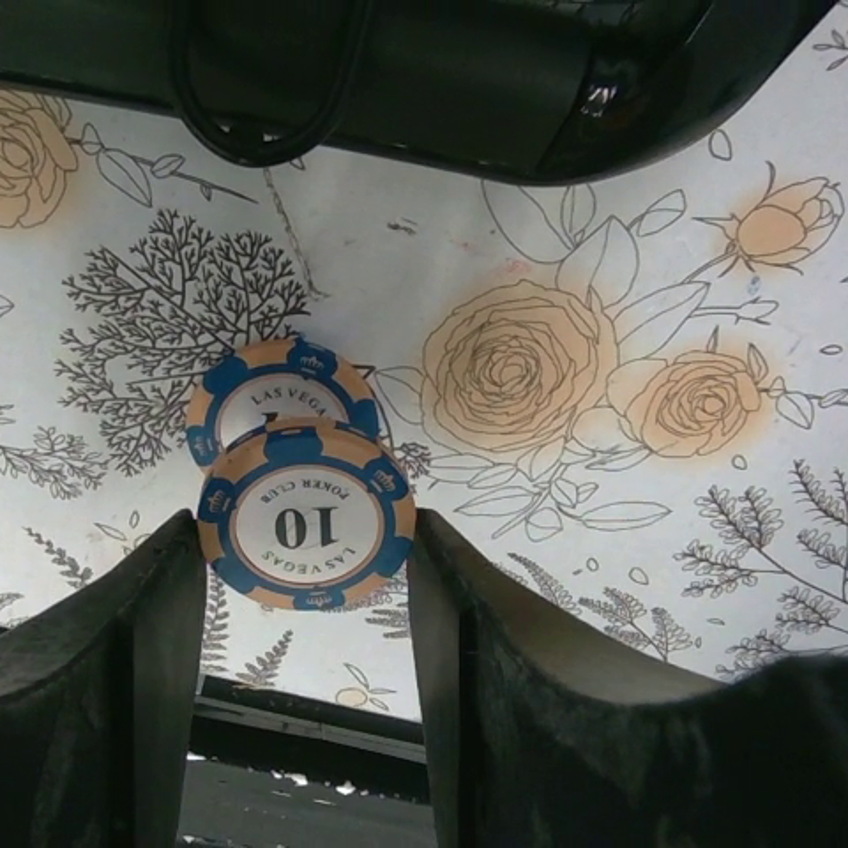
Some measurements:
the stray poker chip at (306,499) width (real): 1.5 in.
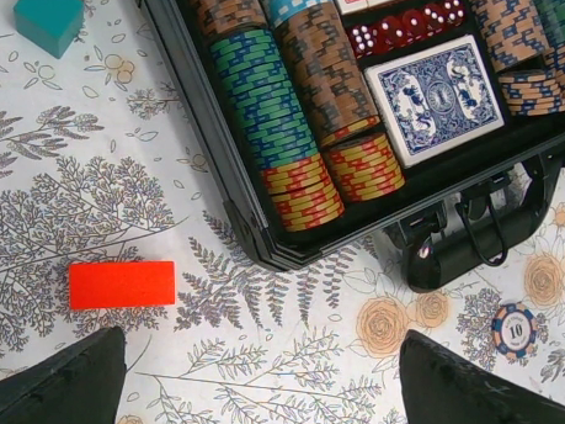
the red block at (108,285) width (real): 0.9 in.
